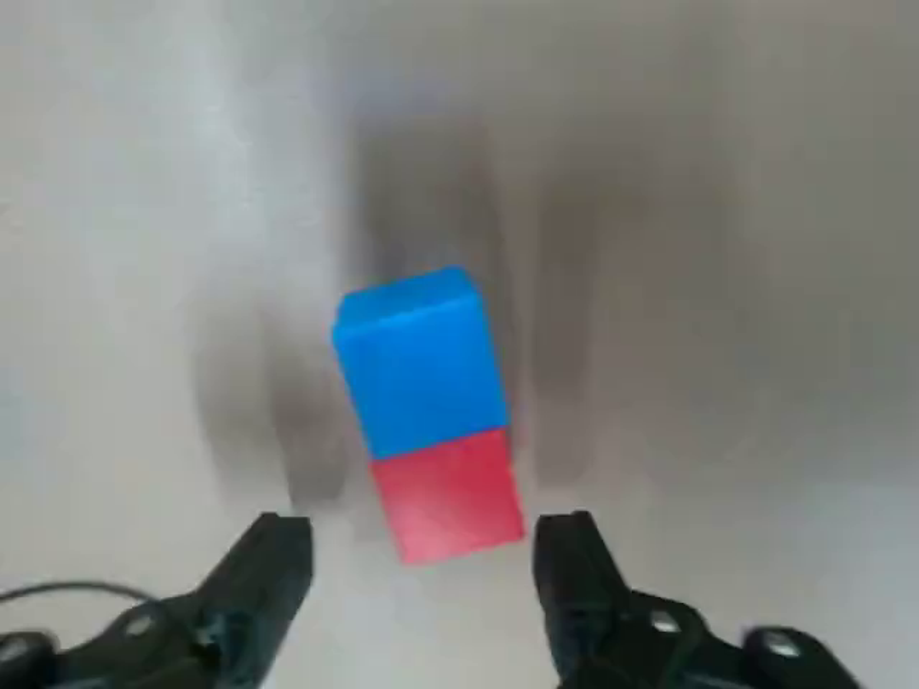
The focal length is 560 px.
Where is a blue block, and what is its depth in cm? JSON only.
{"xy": [415, 362], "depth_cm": 13.0}
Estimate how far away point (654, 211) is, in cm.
15.9
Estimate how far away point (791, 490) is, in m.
0.20
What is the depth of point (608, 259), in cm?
16.2
